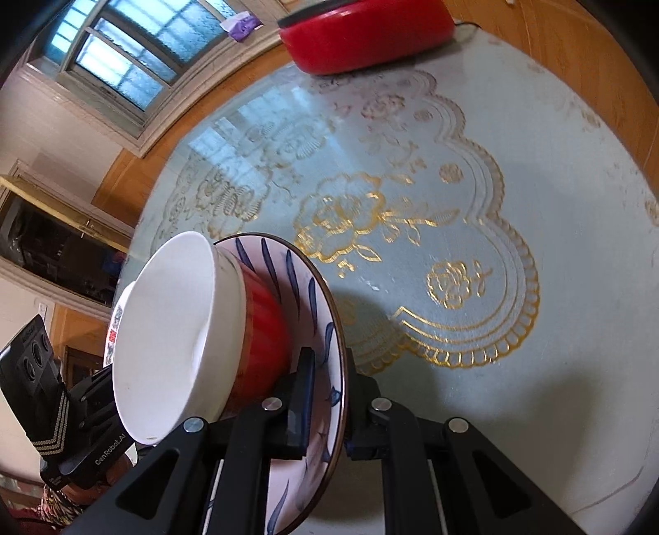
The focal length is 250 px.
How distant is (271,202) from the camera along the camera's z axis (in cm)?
26.2

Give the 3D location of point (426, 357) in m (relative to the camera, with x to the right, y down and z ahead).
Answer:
(0.063, 0.043, 0.143)

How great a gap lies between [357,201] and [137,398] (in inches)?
8.66

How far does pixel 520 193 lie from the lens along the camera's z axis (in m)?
0.14

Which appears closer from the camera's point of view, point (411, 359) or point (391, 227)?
point (411, 359)

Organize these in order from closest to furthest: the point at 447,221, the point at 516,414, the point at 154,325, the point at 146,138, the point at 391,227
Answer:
the point at 516,414 → the point at 154,325 → the point at 447,221 → the point at 391,227 → the point at 146,138

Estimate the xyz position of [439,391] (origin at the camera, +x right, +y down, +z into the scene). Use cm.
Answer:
(6.9, 6.3, 13.2)

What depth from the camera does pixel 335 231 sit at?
0.20 metres

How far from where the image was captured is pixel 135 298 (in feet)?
0.42

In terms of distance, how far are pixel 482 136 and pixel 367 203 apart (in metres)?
0.13

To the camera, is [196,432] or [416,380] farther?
[416,380]

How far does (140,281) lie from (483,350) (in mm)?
213

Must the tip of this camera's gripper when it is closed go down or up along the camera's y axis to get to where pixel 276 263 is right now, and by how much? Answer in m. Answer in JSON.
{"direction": "up", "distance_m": 0.049}

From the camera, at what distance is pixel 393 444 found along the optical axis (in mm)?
57

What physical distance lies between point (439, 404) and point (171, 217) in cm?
51.1

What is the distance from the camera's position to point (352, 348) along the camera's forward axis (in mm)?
168

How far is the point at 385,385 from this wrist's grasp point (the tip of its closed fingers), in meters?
0.05

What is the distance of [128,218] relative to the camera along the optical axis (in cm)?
199.6

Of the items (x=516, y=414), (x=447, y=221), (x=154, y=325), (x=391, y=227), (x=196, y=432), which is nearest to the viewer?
(x=196, y=432)

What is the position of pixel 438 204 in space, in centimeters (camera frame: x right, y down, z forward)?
(8.5, -6.1, 16.7)

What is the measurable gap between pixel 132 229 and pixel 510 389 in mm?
3103

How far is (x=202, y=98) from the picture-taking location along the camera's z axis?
3.335 ft

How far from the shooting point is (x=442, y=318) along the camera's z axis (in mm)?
145

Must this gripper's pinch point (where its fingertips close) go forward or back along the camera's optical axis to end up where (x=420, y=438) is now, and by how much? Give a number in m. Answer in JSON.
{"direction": "back", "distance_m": 0.071}

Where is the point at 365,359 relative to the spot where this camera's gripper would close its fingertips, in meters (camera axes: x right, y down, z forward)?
(0.026, 0.012, 0.032)

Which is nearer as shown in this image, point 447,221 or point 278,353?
point 278,353

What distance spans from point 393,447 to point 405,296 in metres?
0.12
